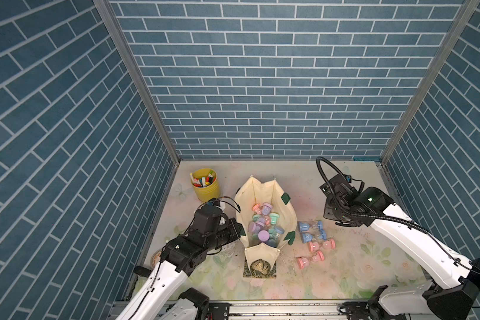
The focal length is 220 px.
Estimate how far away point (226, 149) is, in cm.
122.1
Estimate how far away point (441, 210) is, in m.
0.85
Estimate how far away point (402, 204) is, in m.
1.11
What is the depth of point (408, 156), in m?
1.06
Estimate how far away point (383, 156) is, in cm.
124.4
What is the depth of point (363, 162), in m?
1.24
